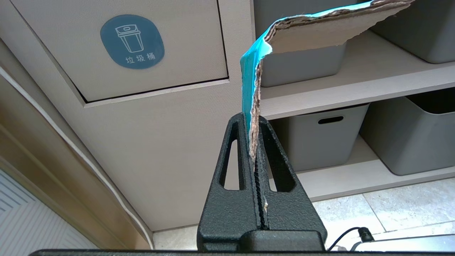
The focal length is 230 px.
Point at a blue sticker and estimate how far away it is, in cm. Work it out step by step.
Position in the image: (132, 40)
Edge pixels: (108, 53), (157, 30)
Size in the image = sqrt((157 - 108)**2 + (53 - 30)**2) = 54 px
Actual size ~ 9.6 cm
Depth = focal length * actual size / size in the image = 230 * 9.6 / 54 = 40.9 cm
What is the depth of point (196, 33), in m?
0.397
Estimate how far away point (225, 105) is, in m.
0.490
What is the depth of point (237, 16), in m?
0.379
